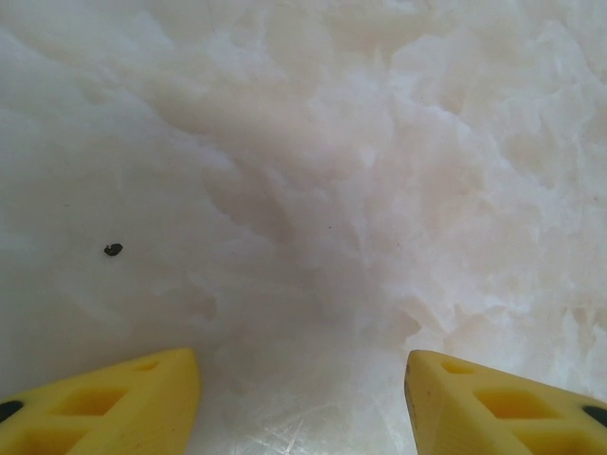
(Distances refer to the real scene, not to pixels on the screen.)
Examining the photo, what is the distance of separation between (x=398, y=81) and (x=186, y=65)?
70 mm

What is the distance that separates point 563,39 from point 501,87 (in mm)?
51

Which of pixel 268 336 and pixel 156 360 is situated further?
pixel 268 336

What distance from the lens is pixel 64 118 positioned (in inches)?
3.41

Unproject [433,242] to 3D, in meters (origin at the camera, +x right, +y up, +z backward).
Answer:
(0.048, -0.004, -0.130)

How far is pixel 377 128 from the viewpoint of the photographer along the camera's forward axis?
123mm

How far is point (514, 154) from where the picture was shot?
5.88 inches

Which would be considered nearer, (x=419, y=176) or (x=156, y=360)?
(x=156, y=360)

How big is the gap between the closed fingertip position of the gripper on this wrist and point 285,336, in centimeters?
1.4

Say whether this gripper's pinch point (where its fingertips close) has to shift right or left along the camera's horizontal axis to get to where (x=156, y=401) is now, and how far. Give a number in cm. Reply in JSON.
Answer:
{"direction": "left", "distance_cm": 2.8}

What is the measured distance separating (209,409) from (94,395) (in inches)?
1.34

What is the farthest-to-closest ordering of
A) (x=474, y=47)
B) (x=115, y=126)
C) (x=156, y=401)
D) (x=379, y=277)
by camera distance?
(x=474, y=47) > (x=379, y=277) > (x=115, y=126) > (x=156, y=401)

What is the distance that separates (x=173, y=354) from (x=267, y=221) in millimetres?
43

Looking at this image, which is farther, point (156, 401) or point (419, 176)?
point (419, 176)

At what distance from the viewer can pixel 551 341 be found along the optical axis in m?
0.15

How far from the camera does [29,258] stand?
0.272ft

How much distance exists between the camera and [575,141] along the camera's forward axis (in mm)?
166

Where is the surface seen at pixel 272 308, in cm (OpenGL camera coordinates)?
(-0.7, -2.2, -10.5)

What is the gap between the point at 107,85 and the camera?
0.09 meters

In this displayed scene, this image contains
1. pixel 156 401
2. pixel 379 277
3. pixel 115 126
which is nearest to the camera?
pixel 156 401

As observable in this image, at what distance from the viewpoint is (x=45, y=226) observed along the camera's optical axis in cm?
8.4

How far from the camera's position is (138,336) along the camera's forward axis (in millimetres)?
91

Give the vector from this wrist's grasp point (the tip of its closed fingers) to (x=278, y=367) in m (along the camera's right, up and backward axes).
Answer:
(-0.006, -0.004, -0.012)

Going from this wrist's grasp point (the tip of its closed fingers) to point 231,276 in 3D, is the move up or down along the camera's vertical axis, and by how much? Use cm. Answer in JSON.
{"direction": "up", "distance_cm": 2.2}

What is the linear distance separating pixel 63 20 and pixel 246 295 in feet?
0.27

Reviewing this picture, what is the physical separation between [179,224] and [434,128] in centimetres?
9.4

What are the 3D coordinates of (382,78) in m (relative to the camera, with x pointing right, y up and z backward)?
(0.029, 0.051, -0.124)
